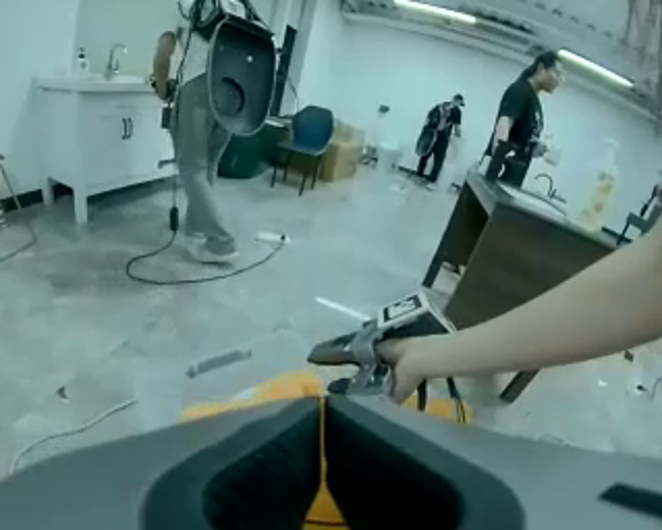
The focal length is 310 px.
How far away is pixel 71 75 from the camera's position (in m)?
1.271

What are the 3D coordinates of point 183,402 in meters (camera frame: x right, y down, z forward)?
(-0.317, 0.304, 0.614)

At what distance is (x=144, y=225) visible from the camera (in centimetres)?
162.2

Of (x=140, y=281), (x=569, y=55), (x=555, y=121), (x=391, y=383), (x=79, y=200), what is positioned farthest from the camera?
(x=555, y=121)

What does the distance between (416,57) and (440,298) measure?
403.4cm

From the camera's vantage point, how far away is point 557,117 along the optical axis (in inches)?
147.22

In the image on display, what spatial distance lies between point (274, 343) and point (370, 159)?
4.559 m

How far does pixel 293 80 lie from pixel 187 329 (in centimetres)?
394.4

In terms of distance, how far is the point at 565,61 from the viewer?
3.325 m

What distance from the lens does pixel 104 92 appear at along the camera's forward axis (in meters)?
1.267

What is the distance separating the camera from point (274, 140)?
9.468 feet

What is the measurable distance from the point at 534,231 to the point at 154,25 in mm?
2753

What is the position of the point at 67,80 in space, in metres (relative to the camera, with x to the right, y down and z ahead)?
(-1.336, -0.924, 1.118)

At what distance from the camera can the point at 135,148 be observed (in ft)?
5.364

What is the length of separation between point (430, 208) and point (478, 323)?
2621mm

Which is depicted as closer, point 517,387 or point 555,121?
point 517,387

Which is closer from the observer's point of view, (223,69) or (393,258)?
(223,69)

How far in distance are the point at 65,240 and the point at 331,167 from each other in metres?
2.592

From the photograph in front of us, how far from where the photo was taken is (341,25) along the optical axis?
410.6 centimetres

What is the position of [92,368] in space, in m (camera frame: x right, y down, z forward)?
(-0.756, 0.345, 0.823)

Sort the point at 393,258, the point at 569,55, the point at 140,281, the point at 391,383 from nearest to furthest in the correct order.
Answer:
the point at 391,383
the point at 140,281
the point at 393,258
the point at 569,55

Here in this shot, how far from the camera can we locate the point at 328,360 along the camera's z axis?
412mm

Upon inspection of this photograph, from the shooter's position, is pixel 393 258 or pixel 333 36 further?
pixel 333 36
